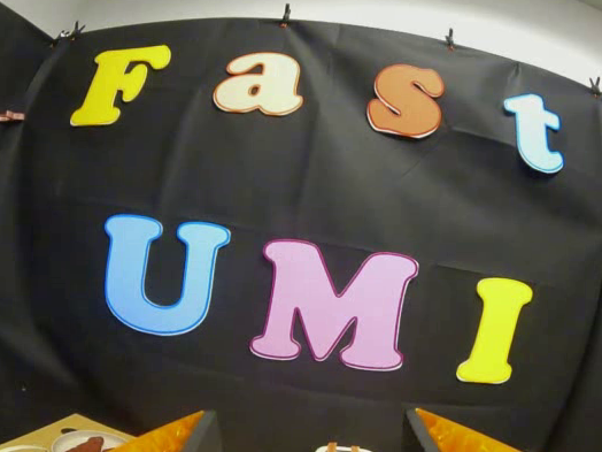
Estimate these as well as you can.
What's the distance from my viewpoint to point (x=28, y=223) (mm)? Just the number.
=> 902
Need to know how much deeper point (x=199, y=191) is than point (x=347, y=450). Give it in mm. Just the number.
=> 316
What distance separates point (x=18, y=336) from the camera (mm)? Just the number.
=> 839
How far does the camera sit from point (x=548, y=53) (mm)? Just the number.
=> 980
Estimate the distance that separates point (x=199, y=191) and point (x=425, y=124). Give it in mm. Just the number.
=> 601
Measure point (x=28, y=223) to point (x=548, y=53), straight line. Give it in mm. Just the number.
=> 1797
